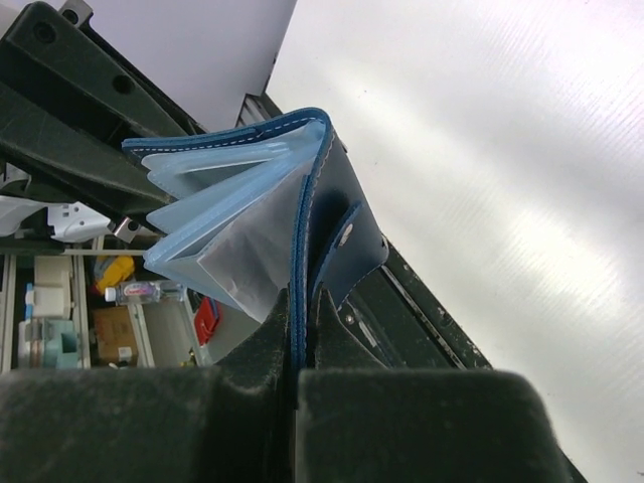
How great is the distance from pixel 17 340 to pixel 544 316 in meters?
2.53

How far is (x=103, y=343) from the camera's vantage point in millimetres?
2213

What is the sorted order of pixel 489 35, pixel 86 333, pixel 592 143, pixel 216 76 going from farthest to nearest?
pixel 86 333 → pixel 216 76 → pixel 489 35 → pixel 592 143

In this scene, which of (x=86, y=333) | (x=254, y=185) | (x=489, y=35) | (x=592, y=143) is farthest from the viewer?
(x=86, y=333)

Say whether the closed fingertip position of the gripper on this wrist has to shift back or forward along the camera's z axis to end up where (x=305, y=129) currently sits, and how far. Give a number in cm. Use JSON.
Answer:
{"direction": "back", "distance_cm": 2.7}

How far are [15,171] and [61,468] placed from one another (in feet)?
1.10

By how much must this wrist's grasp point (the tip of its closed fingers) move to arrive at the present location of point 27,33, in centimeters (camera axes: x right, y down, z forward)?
(-11.3, -10.4, 0.8)

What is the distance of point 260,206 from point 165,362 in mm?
2472

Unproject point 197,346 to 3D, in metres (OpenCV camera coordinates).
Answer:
(-0.298, 0.242, 0.925)

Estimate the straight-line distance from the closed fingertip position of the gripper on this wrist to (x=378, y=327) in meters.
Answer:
0.32

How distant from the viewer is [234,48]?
670 millimetres

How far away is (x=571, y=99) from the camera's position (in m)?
0.29

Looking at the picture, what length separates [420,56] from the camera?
408mm

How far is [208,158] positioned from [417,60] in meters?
0.35

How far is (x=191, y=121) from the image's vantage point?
0.706ft

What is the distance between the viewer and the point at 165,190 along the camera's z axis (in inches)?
6.30

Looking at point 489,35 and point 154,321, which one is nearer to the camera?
point 489,35

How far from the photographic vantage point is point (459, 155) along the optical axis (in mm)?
368

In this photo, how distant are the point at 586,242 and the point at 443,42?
0.762 ft

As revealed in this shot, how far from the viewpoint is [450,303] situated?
1.226 ft

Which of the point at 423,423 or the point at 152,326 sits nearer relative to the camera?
the point at 423,423

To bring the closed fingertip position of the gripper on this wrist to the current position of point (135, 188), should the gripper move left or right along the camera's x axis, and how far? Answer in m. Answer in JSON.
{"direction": "left", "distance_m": 0.074}

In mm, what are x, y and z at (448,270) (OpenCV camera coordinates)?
(118, 25, 376)

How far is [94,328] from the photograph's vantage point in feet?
7.45

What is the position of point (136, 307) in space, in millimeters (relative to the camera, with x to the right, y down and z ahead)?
(-1171, 396, 2442)

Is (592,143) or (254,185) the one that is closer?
(254,185)

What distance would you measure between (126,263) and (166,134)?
2672 millimetres
